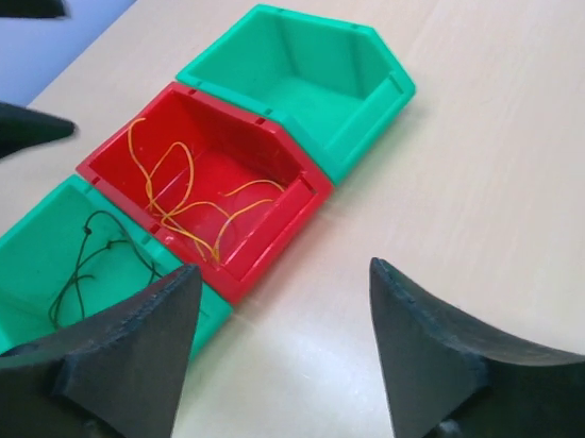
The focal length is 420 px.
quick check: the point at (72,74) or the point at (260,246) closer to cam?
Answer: Looks like the point at (260,246).
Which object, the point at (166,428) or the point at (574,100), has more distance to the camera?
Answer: I think the point at (574,100).
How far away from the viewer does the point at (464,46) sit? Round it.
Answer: Roughly 42 centimeters.
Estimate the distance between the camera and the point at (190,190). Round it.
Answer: Looks like 41 centimeters.
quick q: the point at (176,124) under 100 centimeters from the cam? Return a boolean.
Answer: true
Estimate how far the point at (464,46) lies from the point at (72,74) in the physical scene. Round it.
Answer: My estimate is 55 centimeters.
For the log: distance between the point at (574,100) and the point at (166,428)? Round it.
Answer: Straight line: 39 centimeters.
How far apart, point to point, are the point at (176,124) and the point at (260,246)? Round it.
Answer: Looks like 17 centimeters.
